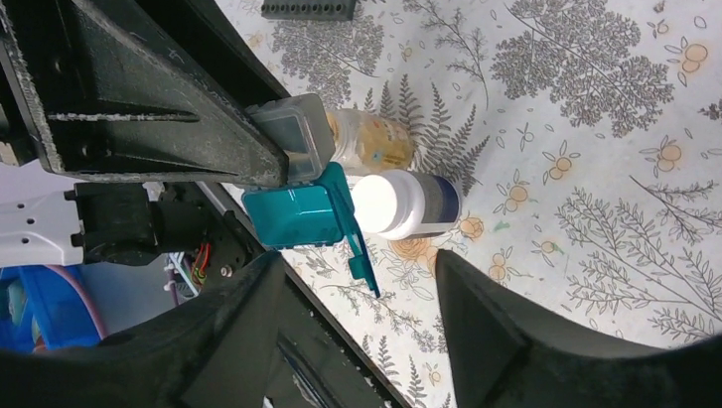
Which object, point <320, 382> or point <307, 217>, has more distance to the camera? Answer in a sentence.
Comparing how far point <320, 382> and point <307, 217> are from the camera, the farther is point <320, 382>.
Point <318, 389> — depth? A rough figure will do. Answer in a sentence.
The camera is separated from point <318, 389> by 422 millimetres.
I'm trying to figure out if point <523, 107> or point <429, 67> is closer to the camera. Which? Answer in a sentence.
Depth-wise, of point <523, 107> and point <429, 67>, the nearer is point <523, 107>.
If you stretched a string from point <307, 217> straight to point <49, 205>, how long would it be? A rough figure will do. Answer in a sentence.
The direct distance between point <307, 217> and point <49, 205> works out to 365 millimetres.
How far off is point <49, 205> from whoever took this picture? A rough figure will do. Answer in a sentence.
The z-distance from the camera to point <49, 205> is 404 millimetres.
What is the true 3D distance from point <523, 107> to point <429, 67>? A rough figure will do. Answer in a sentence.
distance from point <523, 107> to point <429, 67> is roughly 89 millimetres
